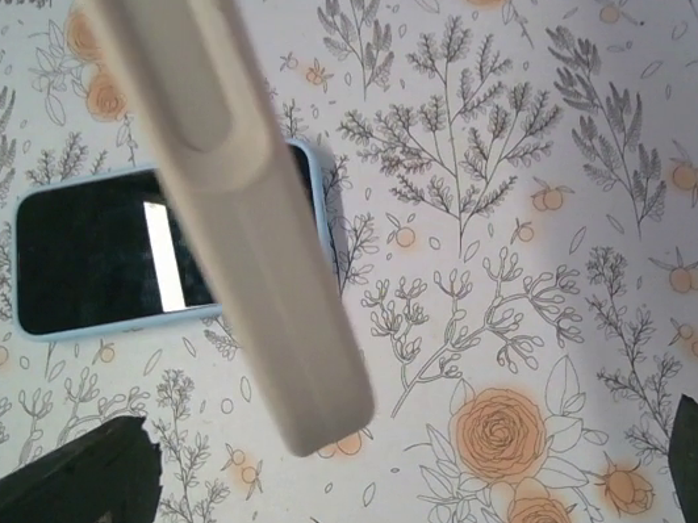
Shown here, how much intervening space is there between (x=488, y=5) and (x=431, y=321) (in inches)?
6.28

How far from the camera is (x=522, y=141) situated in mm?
257

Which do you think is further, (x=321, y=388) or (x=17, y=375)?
(x=17, y=375)

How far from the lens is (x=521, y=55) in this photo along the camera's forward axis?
26.4cm

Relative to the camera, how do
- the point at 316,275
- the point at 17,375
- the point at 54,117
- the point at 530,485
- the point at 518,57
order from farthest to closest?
the point at 54,117 → the point at 17,375 → the point at 518,57 → the point at 530,485 → the point at 316,275

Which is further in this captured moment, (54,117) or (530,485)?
(54,117)

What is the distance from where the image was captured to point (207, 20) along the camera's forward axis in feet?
0.162

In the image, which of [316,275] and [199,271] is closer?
[316,275]

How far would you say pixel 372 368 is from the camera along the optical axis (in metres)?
0.253

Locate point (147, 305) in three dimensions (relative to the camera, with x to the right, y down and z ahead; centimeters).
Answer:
(-9.0, 2.0, 26.8)

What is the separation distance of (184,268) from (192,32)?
0.228m

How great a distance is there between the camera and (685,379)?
22.5 centimetres

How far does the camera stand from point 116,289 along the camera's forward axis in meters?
0.272

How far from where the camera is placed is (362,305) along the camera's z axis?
259 millimetres

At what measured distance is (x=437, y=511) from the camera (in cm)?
23.7

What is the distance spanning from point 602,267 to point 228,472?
0.620 ft

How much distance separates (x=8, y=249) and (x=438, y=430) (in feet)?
0.753

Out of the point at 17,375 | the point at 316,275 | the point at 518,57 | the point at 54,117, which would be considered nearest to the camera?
the point at 316,275

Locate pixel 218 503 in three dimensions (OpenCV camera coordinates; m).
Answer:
(-0.056, 0.106, 0.257)

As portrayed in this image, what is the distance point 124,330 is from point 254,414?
0.238 ft

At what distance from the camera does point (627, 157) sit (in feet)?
0.806

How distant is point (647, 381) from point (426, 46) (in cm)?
18.7

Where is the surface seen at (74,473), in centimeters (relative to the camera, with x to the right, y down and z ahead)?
(-3.6, 2.8, 8.0)
